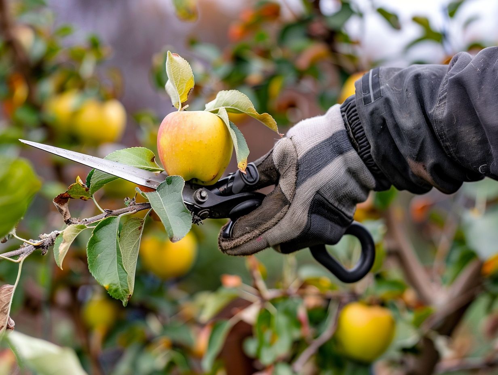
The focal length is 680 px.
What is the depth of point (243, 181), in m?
0.576
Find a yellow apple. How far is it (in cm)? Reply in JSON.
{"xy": [194, 145], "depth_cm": 54.3}
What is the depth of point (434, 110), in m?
0.578
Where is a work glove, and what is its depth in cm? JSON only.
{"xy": [304, 190], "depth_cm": 58.7}
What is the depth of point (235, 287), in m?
0.816
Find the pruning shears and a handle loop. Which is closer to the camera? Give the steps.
Pruning shears: at (226, 204), depth ≈ 57.1 cm
Handle loop: at (359, 265), depth ≈ 63.7 cm
Compare the depths: 57.1 < 63.7
Closer to the camera: pruning shears
